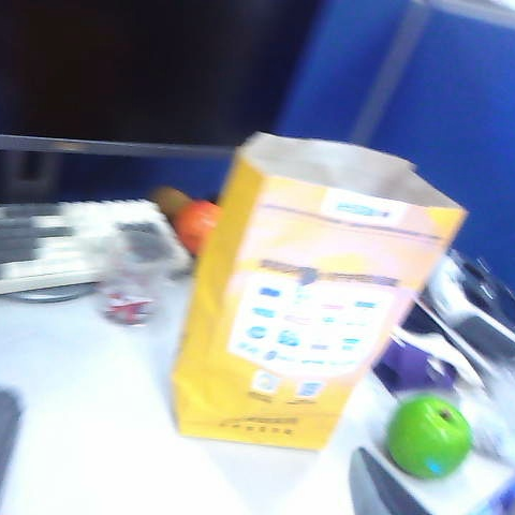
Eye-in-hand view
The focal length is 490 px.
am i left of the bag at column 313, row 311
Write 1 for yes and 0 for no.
1
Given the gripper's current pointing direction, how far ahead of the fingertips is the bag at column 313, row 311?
0.246 metres
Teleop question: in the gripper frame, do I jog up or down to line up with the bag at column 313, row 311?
down
